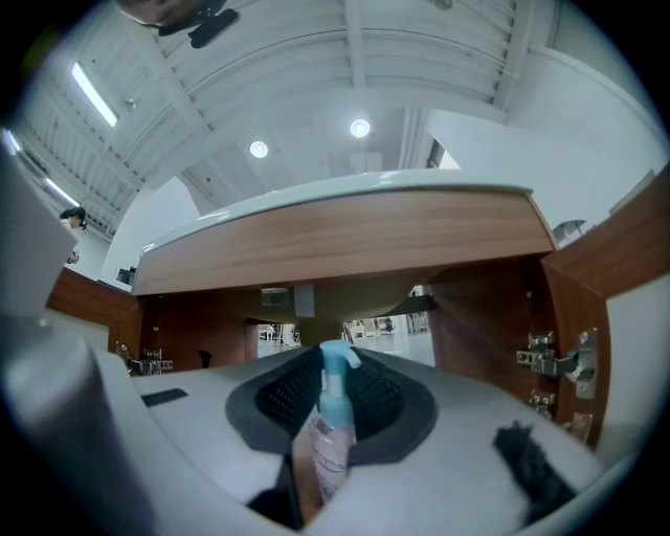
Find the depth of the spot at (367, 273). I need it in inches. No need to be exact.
Close to 4 in.
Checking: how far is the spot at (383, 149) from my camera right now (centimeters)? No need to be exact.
Depth: 419 cm.
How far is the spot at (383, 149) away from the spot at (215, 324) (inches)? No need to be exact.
It's about 229 in.
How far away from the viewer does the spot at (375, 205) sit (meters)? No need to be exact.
About 0.12 m.
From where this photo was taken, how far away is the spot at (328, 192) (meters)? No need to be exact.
It's about 0.12 m away.
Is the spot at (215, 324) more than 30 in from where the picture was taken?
no
